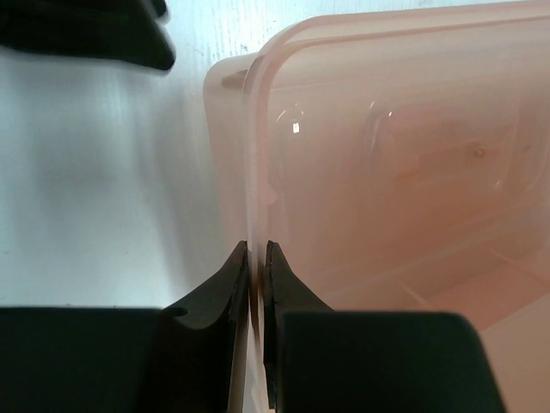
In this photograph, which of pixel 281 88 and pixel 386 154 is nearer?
pixel 281 88

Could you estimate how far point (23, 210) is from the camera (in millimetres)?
246

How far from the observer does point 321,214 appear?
0.257 meters

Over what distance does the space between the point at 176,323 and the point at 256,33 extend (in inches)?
10.19

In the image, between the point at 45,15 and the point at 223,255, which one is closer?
the point at 45,15

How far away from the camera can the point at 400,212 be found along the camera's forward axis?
291 millimetres

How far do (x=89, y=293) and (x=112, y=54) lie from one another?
0.201 m

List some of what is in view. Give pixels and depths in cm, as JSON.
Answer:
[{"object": "toolbox", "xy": [387, 172], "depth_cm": 27.1}]

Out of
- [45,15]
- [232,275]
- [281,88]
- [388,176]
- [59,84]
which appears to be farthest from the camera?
[388,176]

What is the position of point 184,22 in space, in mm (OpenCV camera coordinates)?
(-65, -135, 239)

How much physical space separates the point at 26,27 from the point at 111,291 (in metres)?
0.208

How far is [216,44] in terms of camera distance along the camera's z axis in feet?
0.815

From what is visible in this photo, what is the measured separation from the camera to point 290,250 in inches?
9.95

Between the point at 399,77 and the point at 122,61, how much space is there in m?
0.183

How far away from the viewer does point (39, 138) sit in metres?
0.235

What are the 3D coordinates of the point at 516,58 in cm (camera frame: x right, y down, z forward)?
(20.5, -13.0, 28.2)

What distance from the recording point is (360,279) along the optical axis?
0.934ft

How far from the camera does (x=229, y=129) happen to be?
26.5 centimetres
